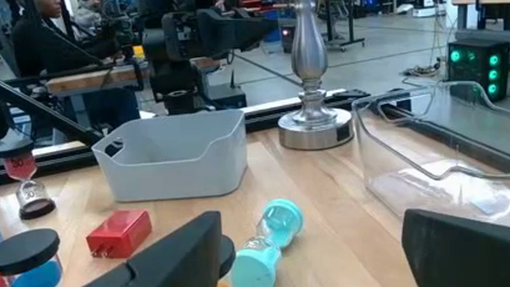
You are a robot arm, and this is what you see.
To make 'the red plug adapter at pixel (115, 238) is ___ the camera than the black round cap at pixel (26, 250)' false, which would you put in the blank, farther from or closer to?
closer to
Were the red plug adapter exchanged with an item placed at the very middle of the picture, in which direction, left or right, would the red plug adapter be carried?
right
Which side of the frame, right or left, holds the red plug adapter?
left
